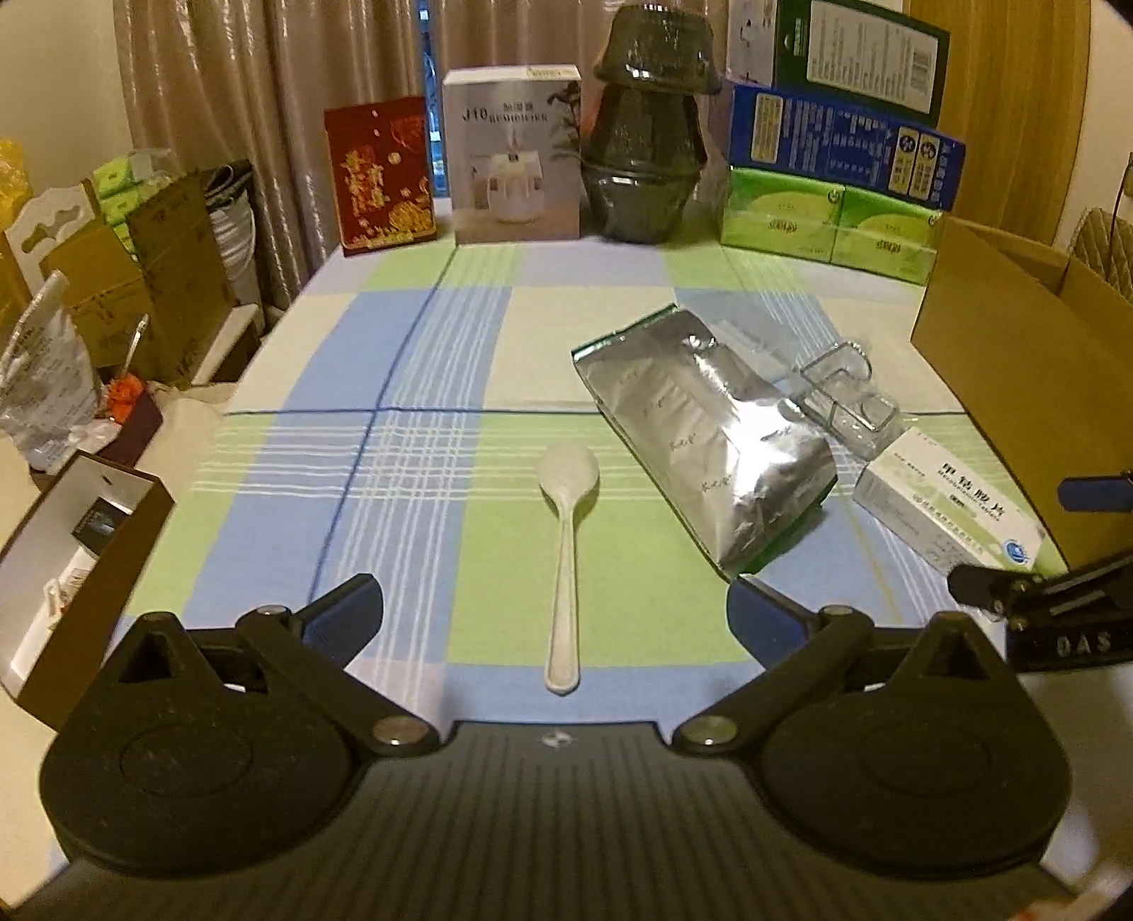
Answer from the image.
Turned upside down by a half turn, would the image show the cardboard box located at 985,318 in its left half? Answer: yes
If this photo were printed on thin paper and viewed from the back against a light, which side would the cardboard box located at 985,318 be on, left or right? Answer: left
